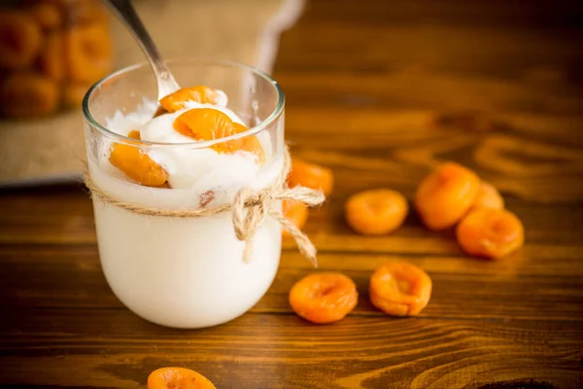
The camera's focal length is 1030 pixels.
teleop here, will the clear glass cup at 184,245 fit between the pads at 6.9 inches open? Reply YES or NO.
YES.
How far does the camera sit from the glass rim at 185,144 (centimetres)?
37.7 centimetres.
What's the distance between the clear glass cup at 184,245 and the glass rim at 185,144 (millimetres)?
It comes to 44 millimetres.
